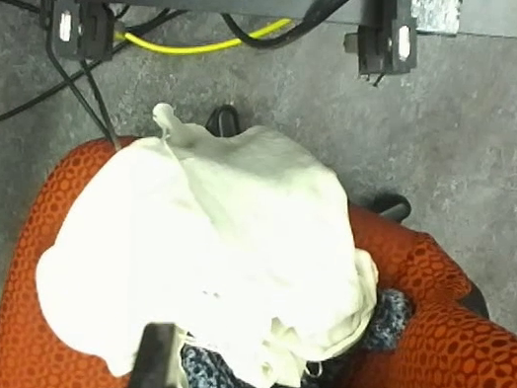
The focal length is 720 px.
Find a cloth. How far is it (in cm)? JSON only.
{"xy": [201, 246], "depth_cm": 75.1}
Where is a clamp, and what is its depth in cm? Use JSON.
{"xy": [83, 22], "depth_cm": 51.8}
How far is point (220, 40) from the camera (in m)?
1.269
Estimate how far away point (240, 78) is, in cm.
129.1
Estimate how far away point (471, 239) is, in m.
1.359
